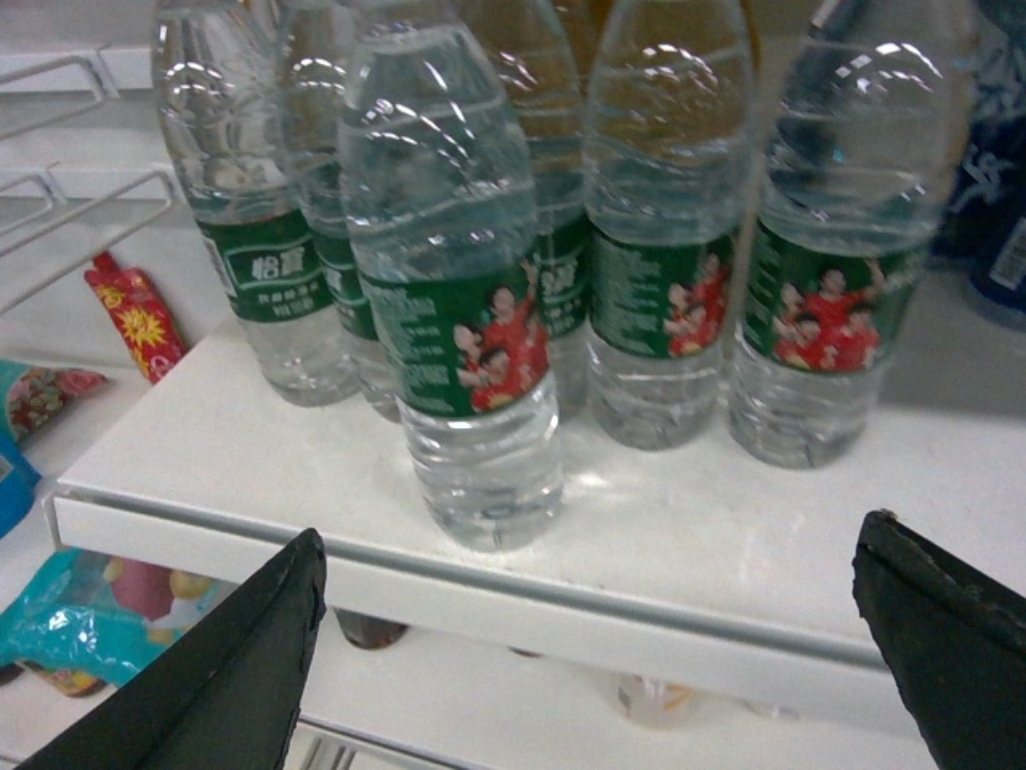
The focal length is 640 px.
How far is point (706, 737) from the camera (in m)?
0.49
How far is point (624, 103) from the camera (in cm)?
22.1
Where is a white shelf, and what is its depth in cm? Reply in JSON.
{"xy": [722, 531], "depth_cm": 28.2}
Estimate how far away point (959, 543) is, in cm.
26.8
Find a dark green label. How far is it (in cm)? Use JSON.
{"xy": [467, 307], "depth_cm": 19.7}
